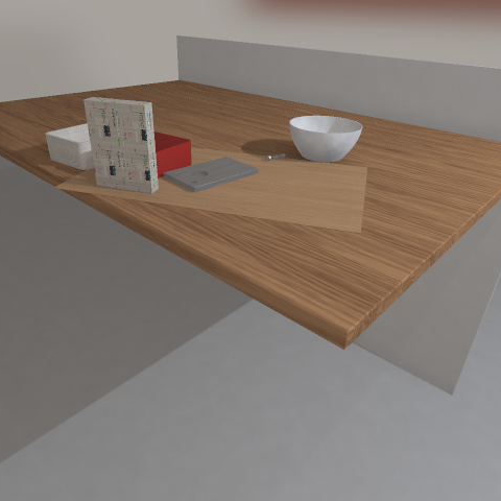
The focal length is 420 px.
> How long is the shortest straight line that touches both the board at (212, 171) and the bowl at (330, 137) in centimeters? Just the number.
13.8
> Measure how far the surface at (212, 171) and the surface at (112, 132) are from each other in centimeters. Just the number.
21.7
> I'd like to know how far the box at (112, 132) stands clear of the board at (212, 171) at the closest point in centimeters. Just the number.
4.3
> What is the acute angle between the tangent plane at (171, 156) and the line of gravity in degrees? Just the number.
0
